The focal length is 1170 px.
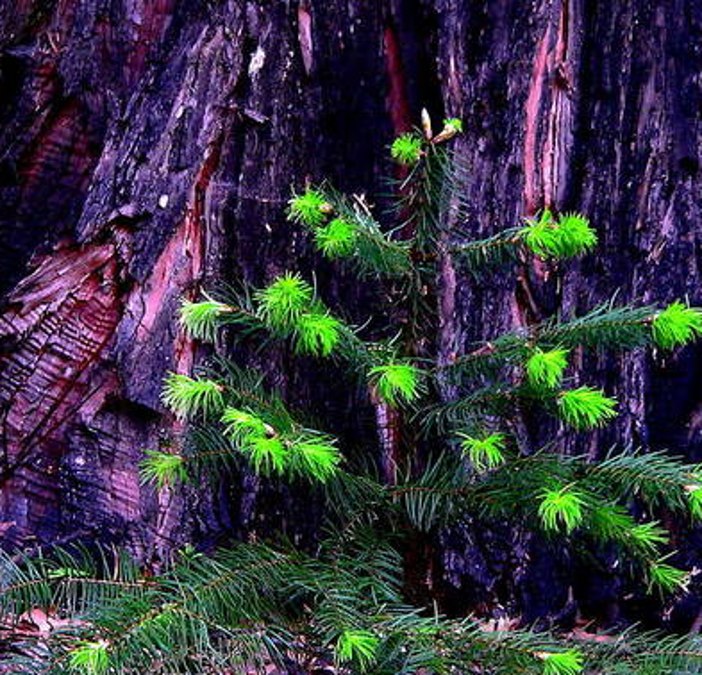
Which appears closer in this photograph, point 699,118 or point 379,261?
point 379,261

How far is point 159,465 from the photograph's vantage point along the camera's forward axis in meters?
2.31

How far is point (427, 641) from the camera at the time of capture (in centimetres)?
208

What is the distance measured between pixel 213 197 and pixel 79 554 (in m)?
0.99

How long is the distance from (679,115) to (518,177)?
50 centimetres

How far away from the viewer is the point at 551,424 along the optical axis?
310cm

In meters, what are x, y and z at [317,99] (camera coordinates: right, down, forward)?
(-0.09, -0.61, 3.04)

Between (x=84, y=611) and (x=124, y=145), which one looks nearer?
(x=84, y=611)

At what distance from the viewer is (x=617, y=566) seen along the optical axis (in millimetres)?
3069

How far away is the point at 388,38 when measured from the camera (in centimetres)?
307

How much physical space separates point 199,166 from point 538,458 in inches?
49.8

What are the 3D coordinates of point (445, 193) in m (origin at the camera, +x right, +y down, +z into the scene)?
(0.19, -0.29, 2.37)

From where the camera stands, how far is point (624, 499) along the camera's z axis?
2.93 metres

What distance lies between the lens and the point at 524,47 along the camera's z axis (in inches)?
120

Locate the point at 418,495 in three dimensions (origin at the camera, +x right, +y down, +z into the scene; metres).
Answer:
(0.14, 0.32, 2.32)

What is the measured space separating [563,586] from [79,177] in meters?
1.68

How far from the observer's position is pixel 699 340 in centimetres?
310

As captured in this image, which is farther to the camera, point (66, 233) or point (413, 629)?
point (66, 233)

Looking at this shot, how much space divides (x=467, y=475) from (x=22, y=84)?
5.71ft

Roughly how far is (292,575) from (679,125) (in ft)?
5.63

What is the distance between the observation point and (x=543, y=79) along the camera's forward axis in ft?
10.1
